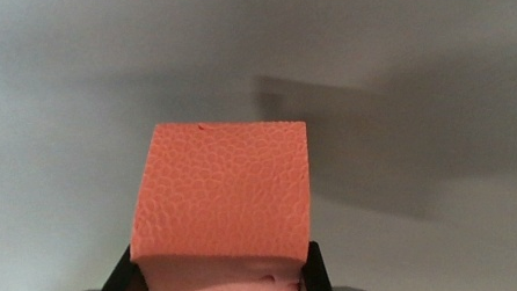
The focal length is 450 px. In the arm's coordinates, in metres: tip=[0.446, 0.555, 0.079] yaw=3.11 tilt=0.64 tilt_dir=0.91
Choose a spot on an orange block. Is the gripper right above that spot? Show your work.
Orange block: at (220, 203)
Going straight down, the gripper lands at: (223, 263)
Gap right in the image ≈ -0.001 m
Gap up in the image ≈ 0.029 m
Image right, in the arm's axes = (cos(yaw), sin(yaw)) = (cos(3.11), sin(3.11)) = (-1.000, 0.032)
Image up, in the arm's axes = (-sin(yaw), cos(yaw)) = (-0.032, -1.000)
Move = gap right * image right + gap up * image up = -0.001 * (-1.000, 0.032) + 0.029 * (-0.032, -1.000) = (0.000, -0.029) m
Target = tip + move = (0.446, 0.555) + (0.000, -0.029) = (0.446, 0.526) m
Distance to move = sqrt(0.000^2 + (-0.029)^2) = 0.029 m
Lined up (within 0.02 m)? 0.029 >= 0.02, so no
